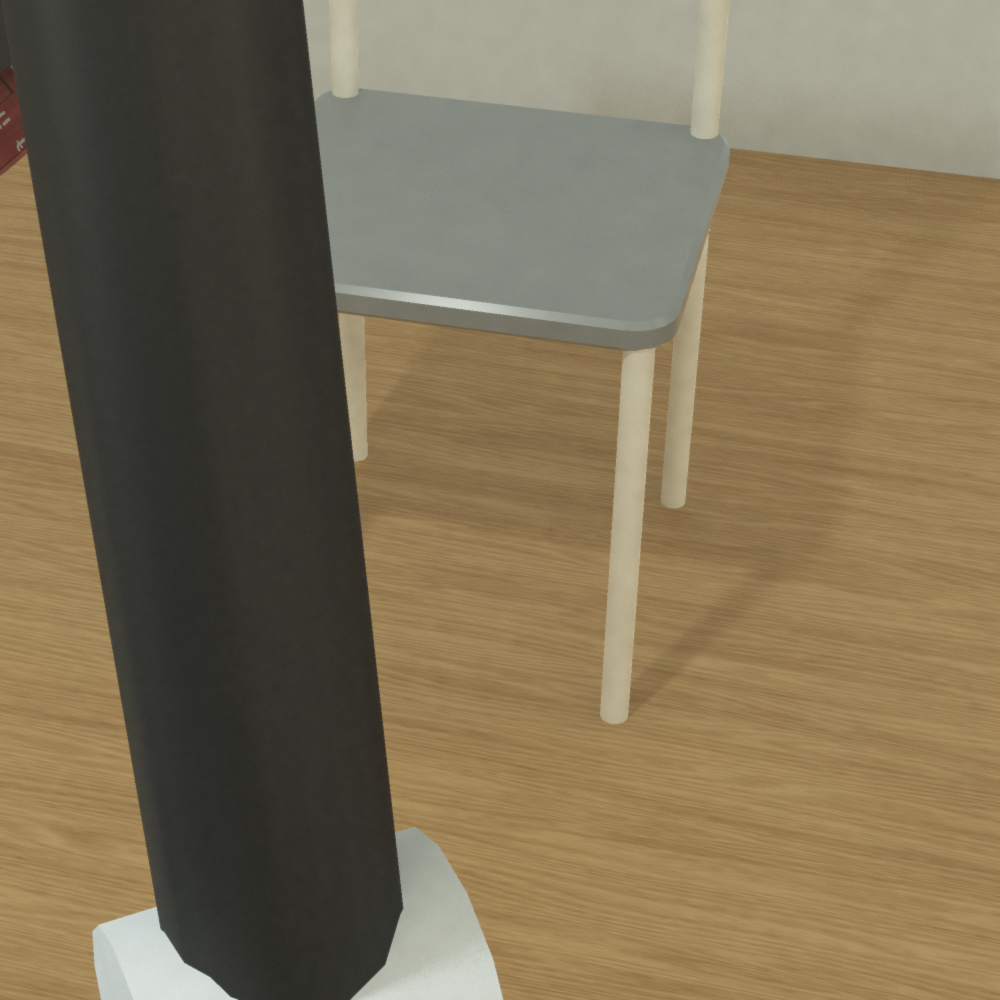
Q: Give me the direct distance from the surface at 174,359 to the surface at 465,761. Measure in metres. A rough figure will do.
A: 1.5 metres.
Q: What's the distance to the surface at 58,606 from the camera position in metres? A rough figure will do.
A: 2.1 metres.
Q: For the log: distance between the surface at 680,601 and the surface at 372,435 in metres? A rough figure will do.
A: 0.5 metres.
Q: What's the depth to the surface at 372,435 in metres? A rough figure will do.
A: 2.4 metres.
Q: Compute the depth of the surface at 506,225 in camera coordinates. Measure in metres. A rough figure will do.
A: 1.9 metres.
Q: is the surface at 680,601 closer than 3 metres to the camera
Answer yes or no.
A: Yes.
